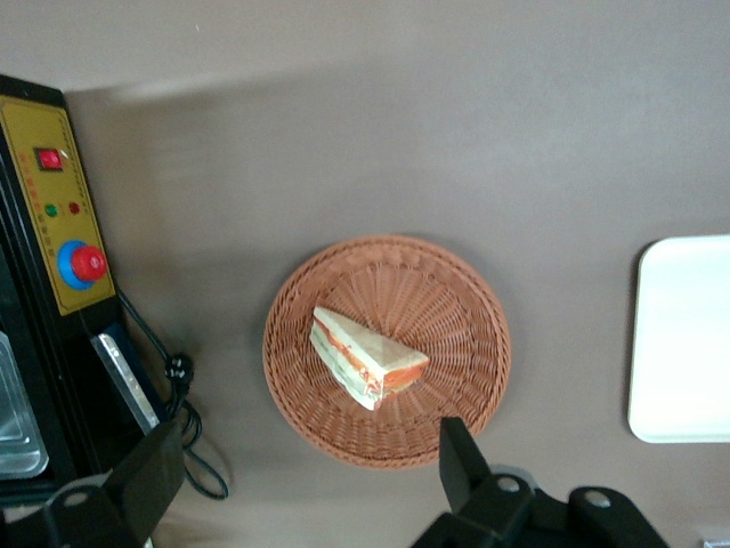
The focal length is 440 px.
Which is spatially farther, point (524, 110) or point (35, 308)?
point (524, 110)

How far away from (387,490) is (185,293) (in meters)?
0.39

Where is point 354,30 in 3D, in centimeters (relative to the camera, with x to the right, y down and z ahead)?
(-1.6, -28.8, 50.8)

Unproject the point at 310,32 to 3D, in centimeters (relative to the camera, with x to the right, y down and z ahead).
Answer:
(-6.7, -28.8, 51.2)

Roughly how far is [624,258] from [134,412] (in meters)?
0.62

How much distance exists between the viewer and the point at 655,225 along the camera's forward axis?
52.4 cm

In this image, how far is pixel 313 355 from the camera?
0.58m

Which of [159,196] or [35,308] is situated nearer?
[35,308]

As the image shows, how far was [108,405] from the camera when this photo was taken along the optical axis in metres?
0.53

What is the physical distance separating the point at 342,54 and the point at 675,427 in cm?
62.6

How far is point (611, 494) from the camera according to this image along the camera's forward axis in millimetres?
101

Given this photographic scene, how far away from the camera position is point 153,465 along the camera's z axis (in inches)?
4.82

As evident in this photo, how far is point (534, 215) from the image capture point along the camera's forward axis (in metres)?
0.53

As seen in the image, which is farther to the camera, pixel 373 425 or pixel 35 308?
pixel 373 425

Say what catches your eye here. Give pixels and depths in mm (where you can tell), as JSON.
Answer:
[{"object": "basket", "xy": [456, 309], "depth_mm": 552}, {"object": "black cable", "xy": [196, 424]}, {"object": "sandwich", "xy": [366, 356], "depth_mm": 462}, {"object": "tray", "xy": [683, 343], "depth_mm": 546}]

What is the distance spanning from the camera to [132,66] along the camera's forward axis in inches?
21.07

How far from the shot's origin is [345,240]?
559mm

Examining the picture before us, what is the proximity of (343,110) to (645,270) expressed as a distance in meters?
0.41
